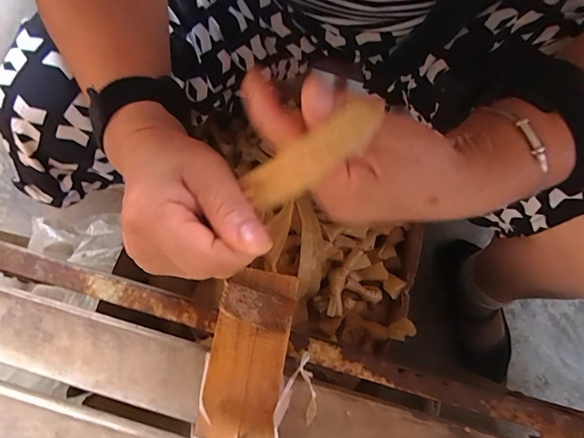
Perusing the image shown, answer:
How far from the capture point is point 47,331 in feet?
1.148

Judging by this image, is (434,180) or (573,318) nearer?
(434,180)

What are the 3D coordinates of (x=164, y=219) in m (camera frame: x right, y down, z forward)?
(-0.063, 0.000, 0.202)

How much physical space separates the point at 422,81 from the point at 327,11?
11.9cm

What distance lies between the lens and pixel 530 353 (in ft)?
2.309

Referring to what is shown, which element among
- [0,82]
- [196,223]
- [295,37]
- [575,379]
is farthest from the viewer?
[575,379]

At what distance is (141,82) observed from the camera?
26.6 cm

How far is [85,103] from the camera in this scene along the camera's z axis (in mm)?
324

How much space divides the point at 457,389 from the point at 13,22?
3.625 feet

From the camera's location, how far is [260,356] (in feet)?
1.063

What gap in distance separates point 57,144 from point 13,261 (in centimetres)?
11.4

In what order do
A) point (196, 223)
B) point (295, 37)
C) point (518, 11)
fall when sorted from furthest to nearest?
point (295, 37), point (518, 11), point (196, 223)

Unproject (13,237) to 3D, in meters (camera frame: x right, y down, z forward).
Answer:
(-0.485, 0.033, 0.712)

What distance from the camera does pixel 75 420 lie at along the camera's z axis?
0.336 m

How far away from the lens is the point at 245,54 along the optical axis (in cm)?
41.1

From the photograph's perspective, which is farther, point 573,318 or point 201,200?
point 573,318

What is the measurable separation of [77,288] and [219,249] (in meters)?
0.217

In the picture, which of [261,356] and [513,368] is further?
[513,368]

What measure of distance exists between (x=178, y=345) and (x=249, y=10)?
31.8cm

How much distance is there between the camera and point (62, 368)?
1.125 ft

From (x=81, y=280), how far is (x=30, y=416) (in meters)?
0.115

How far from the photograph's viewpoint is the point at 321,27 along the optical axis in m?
0.422

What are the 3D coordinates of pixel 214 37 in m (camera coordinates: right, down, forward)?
(-0.074, -0.172, 0.388)
